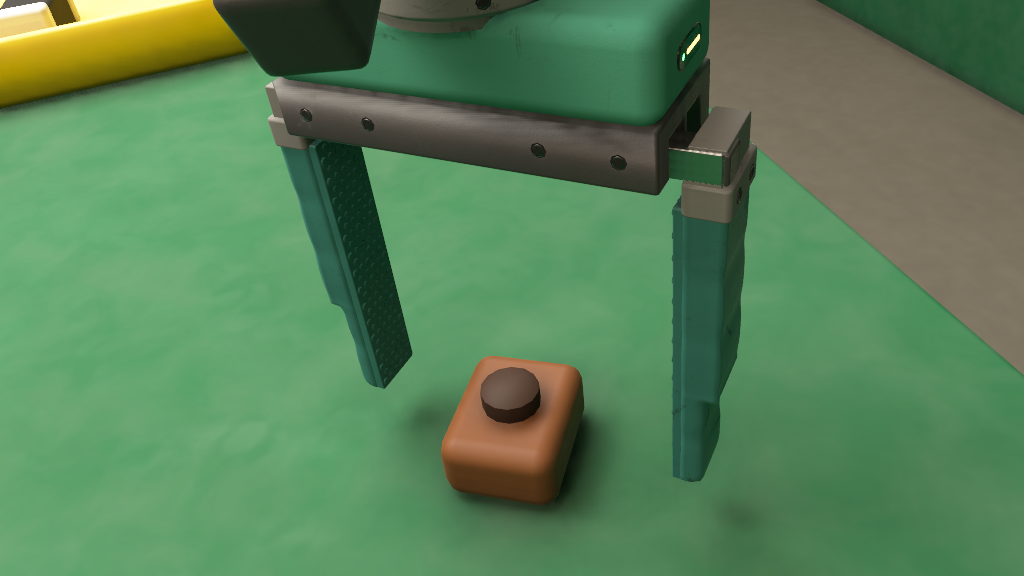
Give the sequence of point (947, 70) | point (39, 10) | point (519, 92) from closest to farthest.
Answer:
point (519, 92)
point (39, 10)
point (947, 70)

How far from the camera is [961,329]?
40.3 cm

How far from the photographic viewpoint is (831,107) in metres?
2.077

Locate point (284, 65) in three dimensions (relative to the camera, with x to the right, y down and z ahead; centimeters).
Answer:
(-4.6, -4.5, 17.6)

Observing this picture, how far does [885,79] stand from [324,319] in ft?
6.714

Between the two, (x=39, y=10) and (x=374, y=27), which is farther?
(x=39, y=10)

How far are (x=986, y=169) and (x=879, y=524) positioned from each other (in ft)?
5.691

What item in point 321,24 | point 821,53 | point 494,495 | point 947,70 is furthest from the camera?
point 821,53

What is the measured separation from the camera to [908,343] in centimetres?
39.9

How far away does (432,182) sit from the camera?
1.823ft

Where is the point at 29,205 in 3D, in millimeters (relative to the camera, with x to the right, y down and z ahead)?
(-324, -55, 589)

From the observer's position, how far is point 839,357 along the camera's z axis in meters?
0.397

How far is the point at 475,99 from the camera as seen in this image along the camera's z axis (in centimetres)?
24.5

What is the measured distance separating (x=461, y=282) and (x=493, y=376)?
126 mm

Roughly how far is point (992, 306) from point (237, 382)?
4.677 ft

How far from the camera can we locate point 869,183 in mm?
1815

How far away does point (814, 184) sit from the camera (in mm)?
1834

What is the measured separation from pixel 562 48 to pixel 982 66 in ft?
7.071

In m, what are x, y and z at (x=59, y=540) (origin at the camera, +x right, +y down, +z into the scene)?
(-0.188, 0.105, 0.364)

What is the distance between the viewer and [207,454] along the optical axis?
0.393 m

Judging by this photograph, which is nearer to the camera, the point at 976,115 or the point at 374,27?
the point at 374,27

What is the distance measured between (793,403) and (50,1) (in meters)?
0.729
